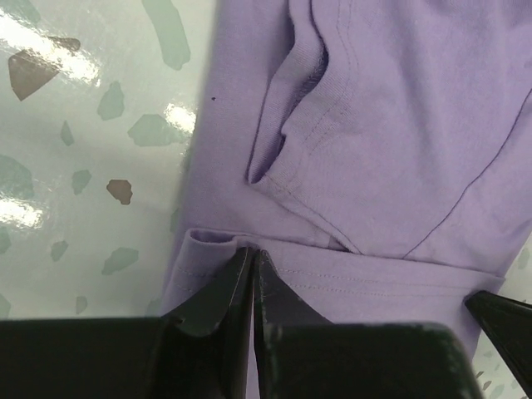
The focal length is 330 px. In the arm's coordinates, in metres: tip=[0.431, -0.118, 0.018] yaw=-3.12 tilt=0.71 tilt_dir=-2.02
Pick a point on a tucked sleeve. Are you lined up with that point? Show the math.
Tucked sleeve: pixel (287, 125)
Going straight down, the gripper lands at: (249, 250)
Error right in the image ≈ 0.016 m
Error up in the image ≈ 0.058 m
Image right, in the arm's axes = (cos(yaw), sin(yaw)) = (cos(-3.12), sin(-3.12)) = (-1.000, -0.022)
Image up, in the arm's axes = (-sin(yaw), cos(yaw)) = (0.022, -1.000)
Move = error right × image right + error up × image up = 0.016 × (-1.000, -0.022) + 0.058 × (0.022, -1.000) = (-0.015, -0.058) m
New position = tip + move = (0.431, -0.118) + (-0.015, -0.058) = (0.416, -0.176) m
Distance to move = √((-0.015)² + (-0.058)²) = 0.060 m
Lined up (within 0.02 m)? 0.060 ≥ 0.02, so no
